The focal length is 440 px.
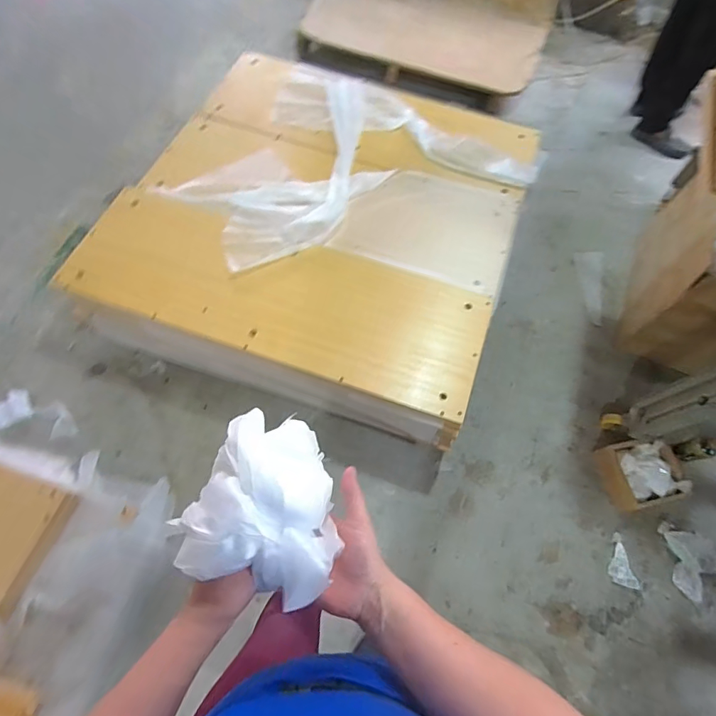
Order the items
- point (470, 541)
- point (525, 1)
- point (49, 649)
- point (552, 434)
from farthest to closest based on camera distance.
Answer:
point (525, 1) → point (552, 434) → point (470, 541) → point (49, 649)

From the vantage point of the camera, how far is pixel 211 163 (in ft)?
5.069

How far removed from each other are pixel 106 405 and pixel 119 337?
223 millimetres

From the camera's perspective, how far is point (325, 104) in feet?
5.238

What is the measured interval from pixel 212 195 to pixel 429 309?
0.793 m

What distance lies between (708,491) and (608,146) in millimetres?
1417

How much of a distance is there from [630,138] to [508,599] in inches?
74.61

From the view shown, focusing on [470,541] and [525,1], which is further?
[525,1]

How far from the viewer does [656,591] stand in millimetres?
1225

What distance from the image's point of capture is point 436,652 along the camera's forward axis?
363 mm

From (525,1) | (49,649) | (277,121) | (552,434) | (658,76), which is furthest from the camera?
(525,1)

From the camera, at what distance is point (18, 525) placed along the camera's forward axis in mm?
844

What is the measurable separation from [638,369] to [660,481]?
0.385 m

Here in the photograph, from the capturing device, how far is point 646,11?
201.2 centimetres

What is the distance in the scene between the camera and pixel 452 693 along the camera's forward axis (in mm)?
342

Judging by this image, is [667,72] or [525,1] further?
[525,1]

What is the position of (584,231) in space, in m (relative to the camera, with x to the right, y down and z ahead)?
(0.900, -0.503, 1.736)

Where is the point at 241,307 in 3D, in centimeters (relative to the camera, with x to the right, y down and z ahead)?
(-32.6, -14.3, 122.8)

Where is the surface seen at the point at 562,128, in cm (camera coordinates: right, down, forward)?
(92.9, -104.2, 198.4)

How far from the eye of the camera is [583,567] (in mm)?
1242

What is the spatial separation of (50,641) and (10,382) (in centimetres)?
85.0

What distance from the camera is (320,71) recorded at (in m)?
1.644

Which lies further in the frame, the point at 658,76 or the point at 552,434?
the point at 658,76
